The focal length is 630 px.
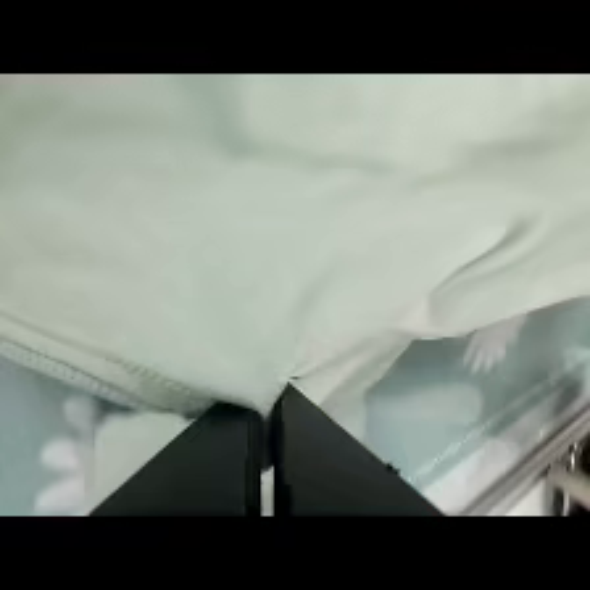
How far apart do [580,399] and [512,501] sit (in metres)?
0.154

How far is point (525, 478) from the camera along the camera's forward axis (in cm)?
61.9

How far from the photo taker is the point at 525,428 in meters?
0.604

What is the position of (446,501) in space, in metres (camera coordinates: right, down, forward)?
(0.144, 0.165, 0.529)

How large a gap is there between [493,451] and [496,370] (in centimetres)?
8.0

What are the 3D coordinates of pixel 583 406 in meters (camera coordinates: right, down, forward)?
(0.337, 0.111, 0.691)

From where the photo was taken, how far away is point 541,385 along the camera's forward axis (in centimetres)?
61.0

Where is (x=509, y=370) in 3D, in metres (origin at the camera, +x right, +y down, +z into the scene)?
(0.209, 0.058, 0.562)

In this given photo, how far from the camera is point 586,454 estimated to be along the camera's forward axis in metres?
0.695

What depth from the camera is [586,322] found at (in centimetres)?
65.1

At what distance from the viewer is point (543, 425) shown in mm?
632

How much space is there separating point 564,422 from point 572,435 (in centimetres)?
2.5

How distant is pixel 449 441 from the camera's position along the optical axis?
51.6 cm

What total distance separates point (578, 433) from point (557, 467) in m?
0.049

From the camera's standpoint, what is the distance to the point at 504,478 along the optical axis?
0.596 m

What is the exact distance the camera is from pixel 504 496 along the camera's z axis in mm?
598
